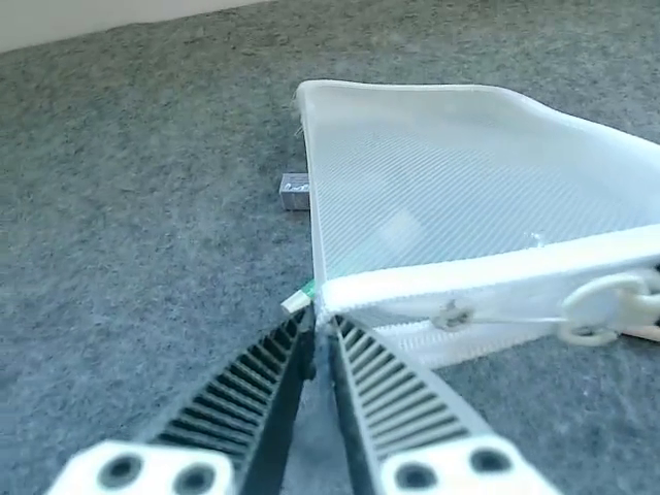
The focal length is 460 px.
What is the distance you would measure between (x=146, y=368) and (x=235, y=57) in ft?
0.855

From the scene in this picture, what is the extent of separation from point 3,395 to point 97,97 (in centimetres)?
23.3

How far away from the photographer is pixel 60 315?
0.808 ft

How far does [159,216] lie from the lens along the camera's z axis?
0.926 feet

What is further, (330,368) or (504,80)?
(504,80)

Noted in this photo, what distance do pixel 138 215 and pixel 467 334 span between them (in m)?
0.219

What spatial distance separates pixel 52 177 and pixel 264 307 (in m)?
0.184

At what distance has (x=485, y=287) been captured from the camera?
13.4cm

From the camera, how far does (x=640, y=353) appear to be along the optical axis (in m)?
0.209

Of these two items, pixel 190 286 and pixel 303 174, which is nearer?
pixel 190 286

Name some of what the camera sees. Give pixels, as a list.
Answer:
- green-tipped marker [297,301]

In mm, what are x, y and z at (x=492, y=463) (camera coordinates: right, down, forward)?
(27, 35, 76)

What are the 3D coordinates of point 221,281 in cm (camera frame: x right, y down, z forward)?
(-5.9, 1.9, 25.1)

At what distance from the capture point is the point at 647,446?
7.34 inches

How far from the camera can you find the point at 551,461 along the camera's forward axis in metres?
0.186

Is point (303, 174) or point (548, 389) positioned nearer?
point (548, 389)

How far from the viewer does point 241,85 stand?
0.354 meters

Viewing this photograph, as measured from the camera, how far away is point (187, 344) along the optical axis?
230 millimetres
